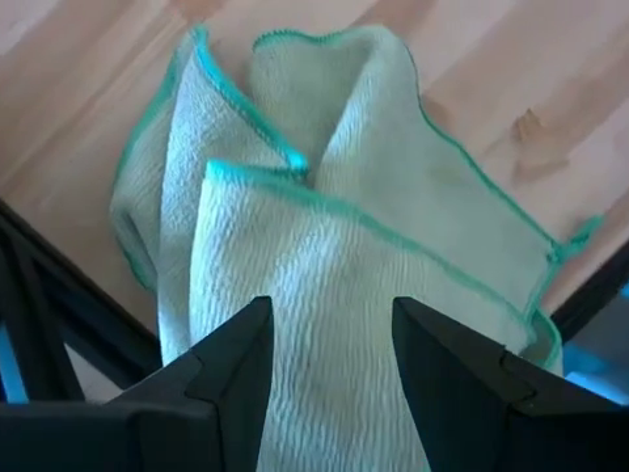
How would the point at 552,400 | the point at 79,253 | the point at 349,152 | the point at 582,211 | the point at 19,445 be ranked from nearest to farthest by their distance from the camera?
the point at 19,445, the point at 552,400, the point at 349,152, the point at 79,253, the point at 582,211

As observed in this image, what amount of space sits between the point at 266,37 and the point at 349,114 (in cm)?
5.5

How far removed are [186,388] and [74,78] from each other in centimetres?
18.9

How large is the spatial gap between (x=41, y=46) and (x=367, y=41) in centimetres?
14.9

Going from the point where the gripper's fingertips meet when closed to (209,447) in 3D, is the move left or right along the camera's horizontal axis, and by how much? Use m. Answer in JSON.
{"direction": "left", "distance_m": 0.019}

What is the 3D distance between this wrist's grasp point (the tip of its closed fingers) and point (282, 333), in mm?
40

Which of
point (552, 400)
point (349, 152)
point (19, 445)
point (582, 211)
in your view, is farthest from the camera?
point (582, 211)

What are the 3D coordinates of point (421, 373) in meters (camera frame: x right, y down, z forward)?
(0.022, 0.028, 0.088)

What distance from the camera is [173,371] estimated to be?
0.215 ft

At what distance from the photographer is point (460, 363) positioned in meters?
0.071

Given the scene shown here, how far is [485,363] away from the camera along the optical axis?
0.070 metres

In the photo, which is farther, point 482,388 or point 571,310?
point 571,310

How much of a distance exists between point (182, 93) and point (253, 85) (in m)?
0.033

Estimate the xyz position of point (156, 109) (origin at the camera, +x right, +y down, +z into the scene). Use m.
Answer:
(-0.073, -0.058, 0.193)

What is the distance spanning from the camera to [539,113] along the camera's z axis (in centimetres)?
25.2

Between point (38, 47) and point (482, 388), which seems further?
point (38, 47)

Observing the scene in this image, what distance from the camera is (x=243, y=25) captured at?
20.6cm

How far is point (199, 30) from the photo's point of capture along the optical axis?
0.640 ft

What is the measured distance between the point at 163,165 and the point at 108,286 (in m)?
0.075

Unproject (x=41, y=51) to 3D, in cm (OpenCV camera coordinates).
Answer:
(-12.5, -8.4, 18.8)

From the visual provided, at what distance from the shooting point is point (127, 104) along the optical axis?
20.0 centimetres

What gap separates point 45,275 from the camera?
191 mm

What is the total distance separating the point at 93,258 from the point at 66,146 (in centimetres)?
5.7

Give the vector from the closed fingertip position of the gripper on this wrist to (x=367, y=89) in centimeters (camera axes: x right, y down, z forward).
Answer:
(1.8, -8.4, 7.8)

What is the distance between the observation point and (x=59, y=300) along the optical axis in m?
0.195

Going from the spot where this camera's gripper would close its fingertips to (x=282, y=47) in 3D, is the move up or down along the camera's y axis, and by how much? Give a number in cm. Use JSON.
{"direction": "up", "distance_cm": 10.6}

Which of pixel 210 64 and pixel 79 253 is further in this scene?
pixel 79 253
